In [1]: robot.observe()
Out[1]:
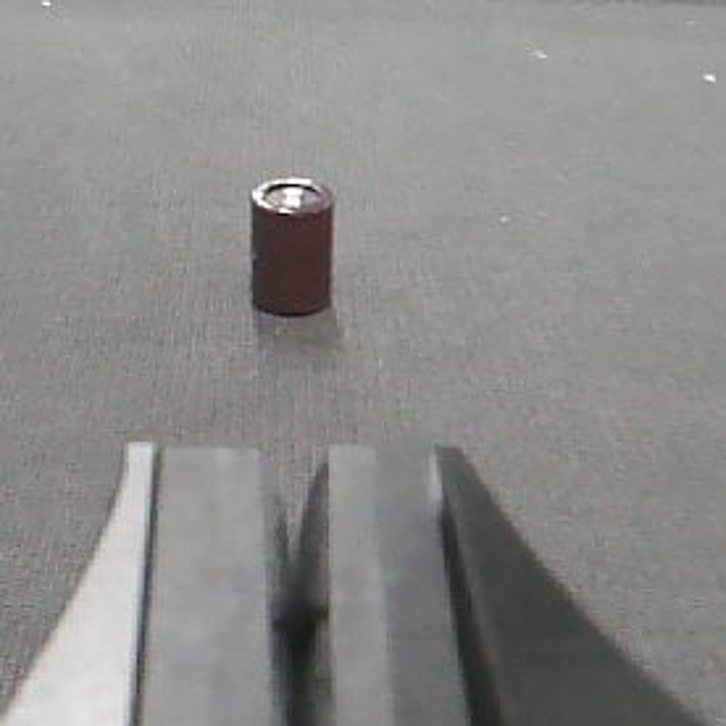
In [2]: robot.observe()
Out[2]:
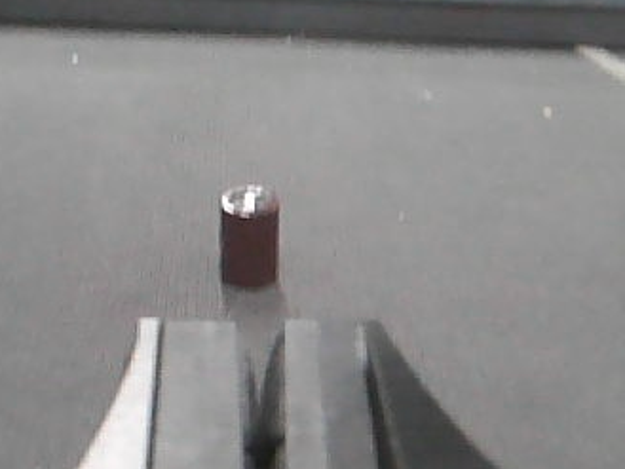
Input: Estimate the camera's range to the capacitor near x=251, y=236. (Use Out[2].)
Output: 452 mm
